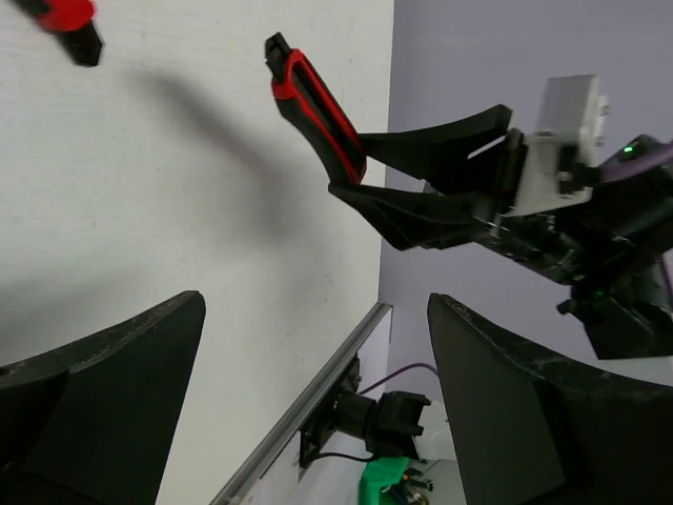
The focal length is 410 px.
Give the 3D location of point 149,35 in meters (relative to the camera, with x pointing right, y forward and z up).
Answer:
(-0.108, 0.248, 0.134)

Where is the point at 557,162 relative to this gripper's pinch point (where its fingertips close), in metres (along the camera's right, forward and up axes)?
(0.127, 0.068, 0.067)

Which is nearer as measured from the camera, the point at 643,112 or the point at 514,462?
the point at 514,462

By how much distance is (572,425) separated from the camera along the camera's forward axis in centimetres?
6.1

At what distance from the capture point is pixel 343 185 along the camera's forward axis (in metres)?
0.30

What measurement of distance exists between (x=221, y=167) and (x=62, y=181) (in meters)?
0.13

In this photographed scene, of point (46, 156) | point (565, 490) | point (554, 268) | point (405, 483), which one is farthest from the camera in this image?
point (405, 483)

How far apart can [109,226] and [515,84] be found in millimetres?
636

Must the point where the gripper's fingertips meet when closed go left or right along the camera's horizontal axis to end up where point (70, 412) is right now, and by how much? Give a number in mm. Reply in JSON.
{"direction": "left", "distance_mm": 43}

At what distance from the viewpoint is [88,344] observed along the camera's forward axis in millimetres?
94

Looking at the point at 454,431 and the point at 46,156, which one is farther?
the point at 46,156

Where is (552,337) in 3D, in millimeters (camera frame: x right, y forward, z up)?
(410, 749, -148)

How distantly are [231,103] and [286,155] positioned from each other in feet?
0.32

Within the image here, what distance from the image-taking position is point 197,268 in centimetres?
32.1

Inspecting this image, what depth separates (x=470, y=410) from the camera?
10.6 centimetres

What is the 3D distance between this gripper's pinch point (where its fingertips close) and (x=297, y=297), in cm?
33.7

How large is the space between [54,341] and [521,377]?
240mm

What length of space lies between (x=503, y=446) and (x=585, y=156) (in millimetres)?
180

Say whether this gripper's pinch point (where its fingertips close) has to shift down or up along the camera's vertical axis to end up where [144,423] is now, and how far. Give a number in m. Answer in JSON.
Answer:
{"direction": "down", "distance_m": 0.026}

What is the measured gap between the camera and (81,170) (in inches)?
8.81

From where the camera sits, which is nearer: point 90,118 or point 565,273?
point 90,118

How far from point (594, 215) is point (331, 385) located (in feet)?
1.43

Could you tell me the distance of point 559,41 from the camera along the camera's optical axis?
1.978ft

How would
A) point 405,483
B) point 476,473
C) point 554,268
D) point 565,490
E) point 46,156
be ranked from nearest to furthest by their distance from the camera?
point 565,490
point 476,473
point 46,156
point 554,268
point 405,483

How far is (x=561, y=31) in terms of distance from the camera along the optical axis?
1.962 feet

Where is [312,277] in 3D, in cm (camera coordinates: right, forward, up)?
(-2.0, 51.5, -2.6)

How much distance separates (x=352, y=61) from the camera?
51.5 centimetres
